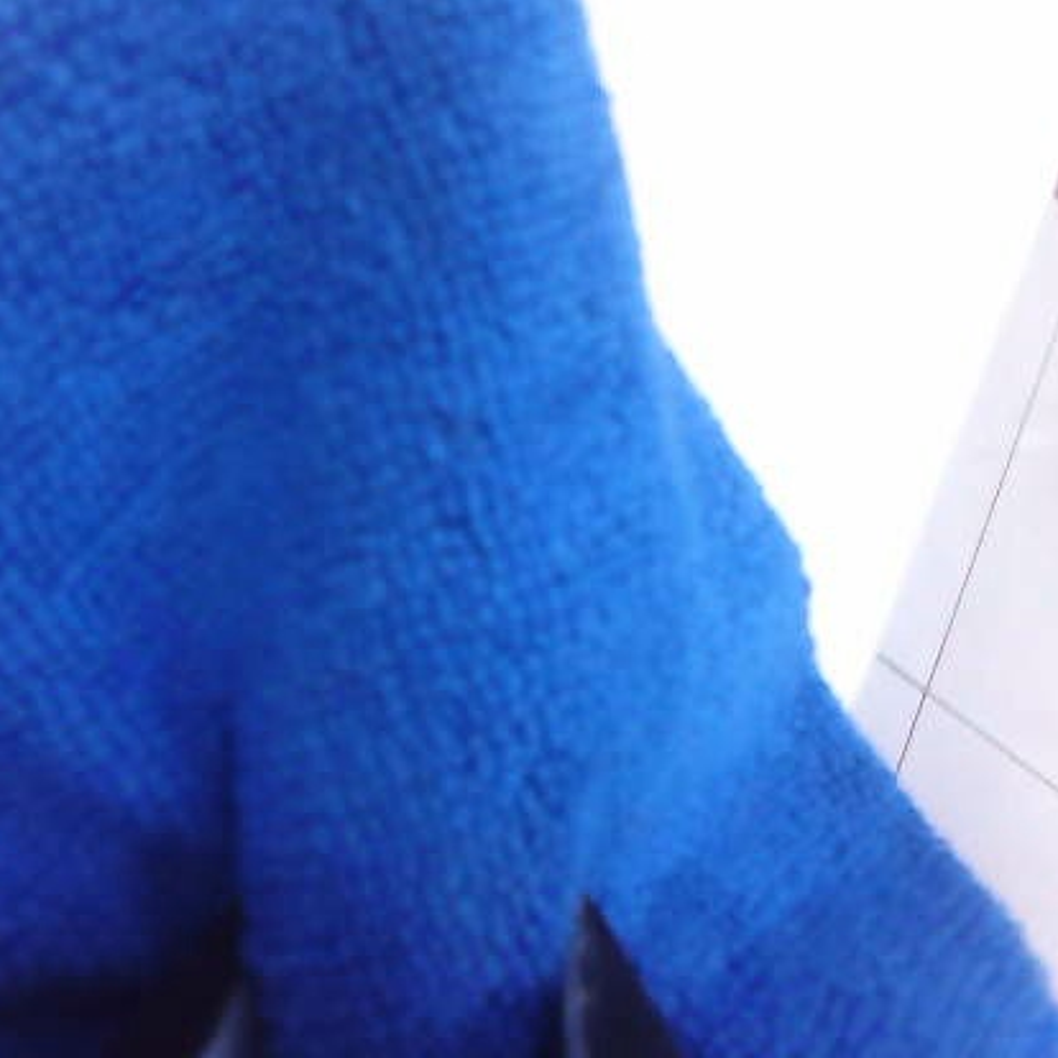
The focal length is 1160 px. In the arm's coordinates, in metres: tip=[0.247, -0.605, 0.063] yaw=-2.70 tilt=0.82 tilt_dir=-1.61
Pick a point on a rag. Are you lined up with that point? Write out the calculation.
Rag: pixel (205, 550)
Going straight down, the gripper lands at: (416, 912)
Gap right in the image ≈ -0.020 m
Gap up in the image ≈ 0.027 m
Image right, in the arm's axes = (cos(yaw), sin(yaw)) = (cos(-2.70), sin(-2.70)) = (-0.904, -0.427)
Image up, in the arm's axes = (-sin(yaw), cos(yaw)) = (0.427, -0.904)
Move = gap right * image right + gap up * image up = -0.020 * (-0.904, -0.427) + 0.027 * (0.427, -0.904) = (0.030, -0.016) m
New position = tip + move = (0.247, -0.605) + (0.030, -0.016) = (0.277, -0.621) m
Distance to move = sqrt(0.030^2 + (-0.016)^2) = 0.034 m
Lined up (within 0.02 m)? 0.034 >= 0.02, so no
